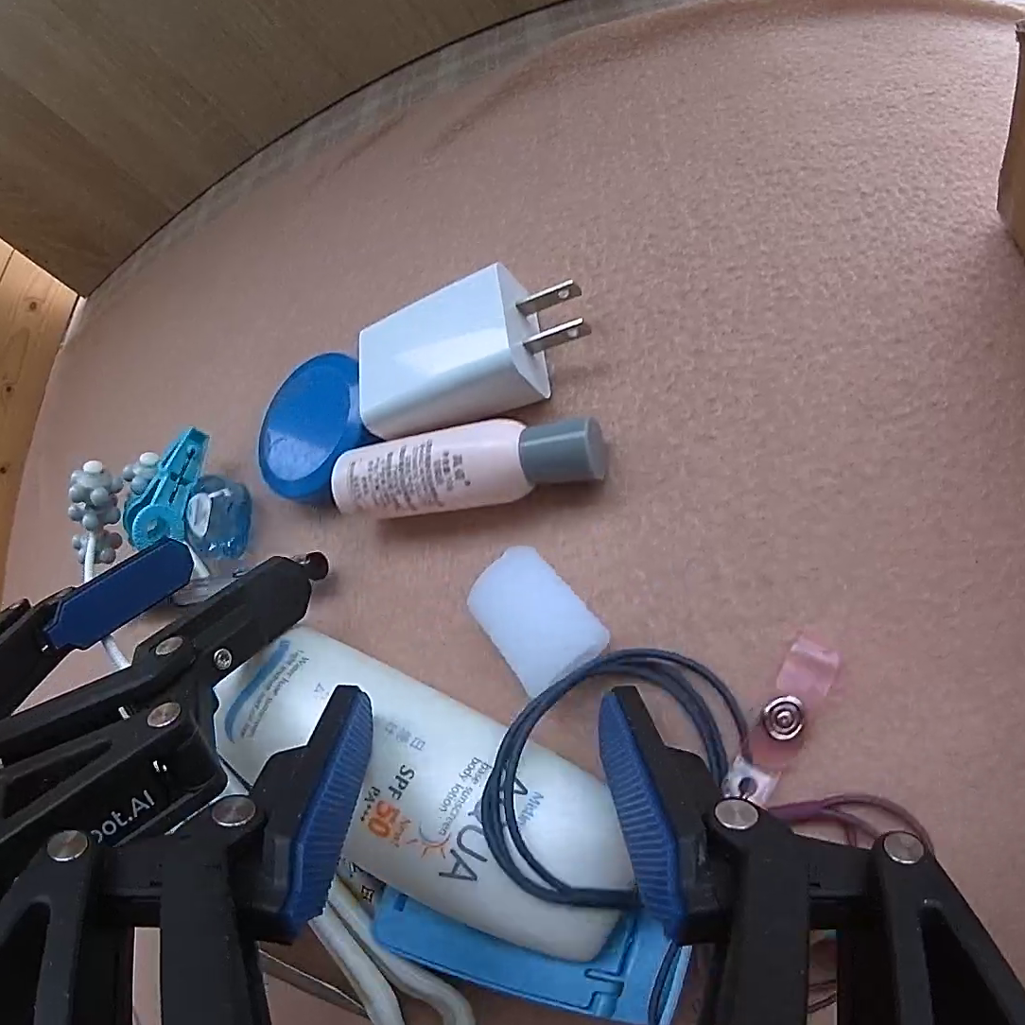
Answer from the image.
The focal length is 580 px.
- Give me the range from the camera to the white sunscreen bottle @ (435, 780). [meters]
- Depth: 0.111 m.
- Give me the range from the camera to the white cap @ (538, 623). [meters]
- Depth: 0.123 m.
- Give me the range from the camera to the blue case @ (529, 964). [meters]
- Depth: 0.102 m.
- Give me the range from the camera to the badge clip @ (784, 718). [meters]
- Depth: 0.103 m.
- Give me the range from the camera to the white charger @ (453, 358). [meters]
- Depth: 0.135 m.
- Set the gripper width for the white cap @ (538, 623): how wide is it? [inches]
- It's about 0.8 in across.
